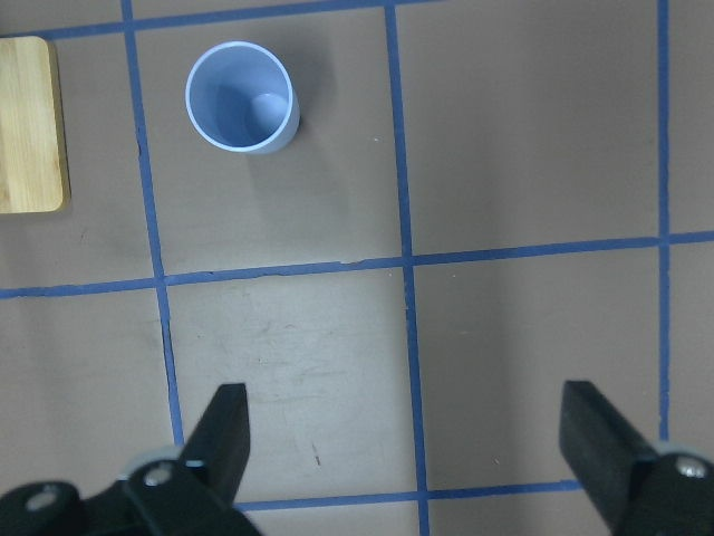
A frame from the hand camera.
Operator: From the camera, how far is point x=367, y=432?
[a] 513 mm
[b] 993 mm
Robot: [a]
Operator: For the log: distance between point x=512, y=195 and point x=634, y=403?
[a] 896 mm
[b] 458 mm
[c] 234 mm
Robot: [c]
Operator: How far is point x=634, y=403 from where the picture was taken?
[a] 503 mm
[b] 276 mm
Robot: [a]
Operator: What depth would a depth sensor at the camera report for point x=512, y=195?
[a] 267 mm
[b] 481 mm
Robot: [b]
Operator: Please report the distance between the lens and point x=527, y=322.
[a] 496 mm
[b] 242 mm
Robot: [a]
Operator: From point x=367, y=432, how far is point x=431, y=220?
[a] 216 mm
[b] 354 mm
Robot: [a]
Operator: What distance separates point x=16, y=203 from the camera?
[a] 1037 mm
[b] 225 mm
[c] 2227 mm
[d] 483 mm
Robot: [d]
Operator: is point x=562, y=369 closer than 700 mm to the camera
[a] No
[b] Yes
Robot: [b]
